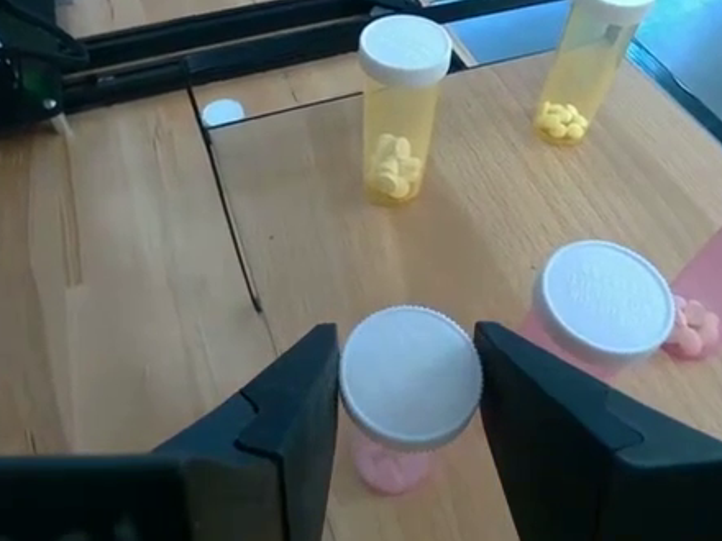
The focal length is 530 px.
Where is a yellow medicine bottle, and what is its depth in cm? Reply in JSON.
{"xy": [406, 45], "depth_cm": 15.3}
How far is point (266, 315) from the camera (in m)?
0.17
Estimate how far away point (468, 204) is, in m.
0.20
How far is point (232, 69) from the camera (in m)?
0.46
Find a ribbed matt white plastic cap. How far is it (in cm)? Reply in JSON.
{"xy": [606, 310], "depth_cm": 10.3}
